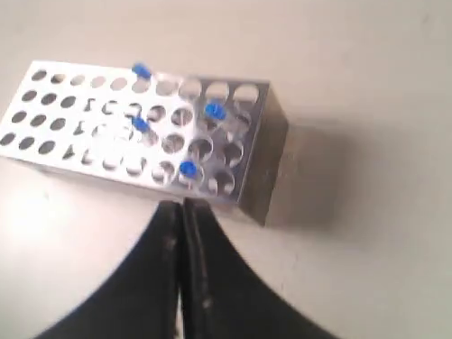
need to line the fingers up with the rack at (50, 142), which way, left or right? Answer in a sentence. -> For the rack at (50, 142), it's left.
what depth is the rack at (50, 142) at
Give it in mm. Answer in a sentence. -> It's about 442 millimetres away.
